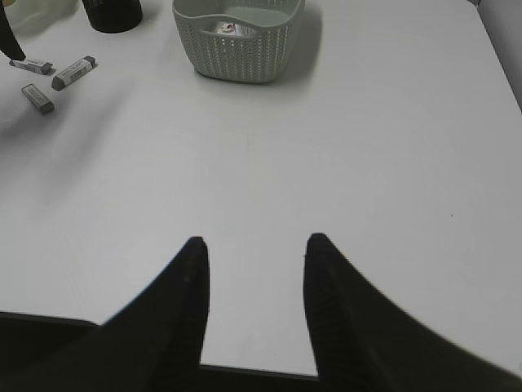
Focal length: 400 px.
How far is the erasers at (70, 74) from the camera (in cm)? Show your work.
Actual size ≈ 6.4 cm
Edges: (51, 87), (94, 59)
Size in the image = √((94 − 51)² + (87 − 59)²) = 51 px
Distance = focal length × actual size ÷ size in the image = 400 × 6.4 ÷ 51 = 50.2 cm
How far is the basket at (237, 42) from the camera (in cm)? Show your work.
Actual size ≈ 13.6 cm
Edges: (182, 42), (295, 42)
Size in the image = 295 − 182 = 113 px
Distance = focal length × actual size ÷ size in the image = 400 × 13.6 ÷ 113 = 48.1 cm
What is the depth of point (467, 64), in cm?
53.2
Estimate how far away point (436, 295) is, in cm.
34.5
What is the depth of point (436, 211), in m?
0.396
